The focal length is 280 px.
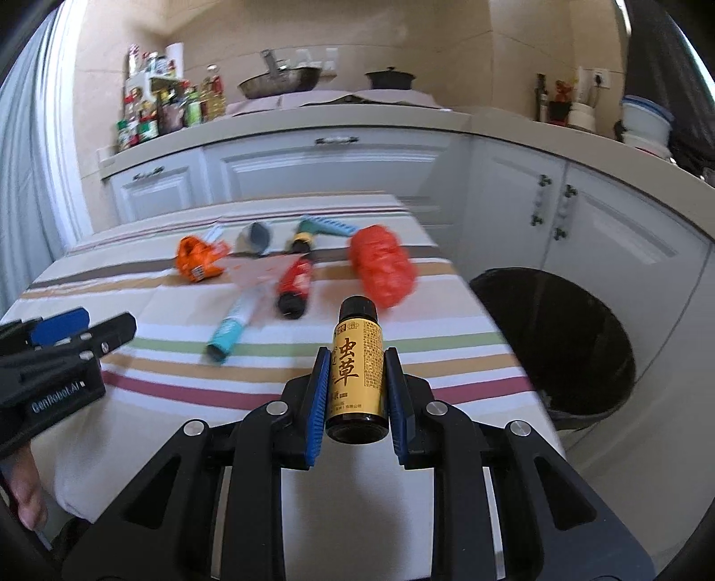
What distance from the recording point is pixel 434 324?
0.617 ft

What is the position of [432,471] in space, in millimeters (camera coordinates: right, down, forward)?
(34, 84, 104)

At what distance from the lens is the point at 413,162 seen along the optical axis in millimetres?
750

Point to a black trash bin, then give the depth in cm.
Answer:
[559, 340], 36.7 cm

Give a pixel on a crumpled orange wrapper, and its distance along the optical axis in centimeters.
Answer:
[199,262], 22.3 centimeters

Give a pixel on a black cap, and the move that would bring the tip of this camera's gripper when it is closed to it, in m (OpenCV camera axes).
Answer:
(292,306), offset (-0.046, -0.024, 0.057)

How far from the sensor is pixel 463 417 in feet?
0.233

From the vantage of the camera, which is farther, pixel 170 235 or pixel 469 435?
pixel 170 235

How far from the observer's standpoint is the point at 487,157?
0.665 meters

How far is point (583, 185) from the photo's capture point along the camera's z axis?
36.1 cm

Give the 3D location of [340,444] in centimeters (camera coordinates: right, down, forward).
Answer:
(-0.9, 7.5, 11.8)

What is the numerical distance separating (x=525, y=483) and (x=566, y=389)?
44.3cm

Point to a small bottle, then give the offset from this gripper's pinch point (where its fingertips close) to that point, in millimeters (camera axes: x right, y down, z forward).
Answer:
(358, 371), offset (-1, -5, -28)

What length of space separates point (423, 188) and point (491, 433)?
831 mm

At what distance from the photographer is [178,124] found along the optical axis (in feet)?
2.091

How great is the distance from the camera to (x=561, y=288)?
0.357m

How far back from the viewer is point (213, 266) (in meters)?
0.230

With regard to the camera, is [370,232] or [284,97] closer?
[370,232]

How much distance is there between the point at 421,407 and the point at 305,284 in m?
0.138

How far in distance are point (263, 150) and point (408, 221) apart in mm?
546

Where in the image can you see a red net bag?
[382,266]

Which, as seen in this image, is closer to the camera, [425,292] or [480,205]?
[425,292]
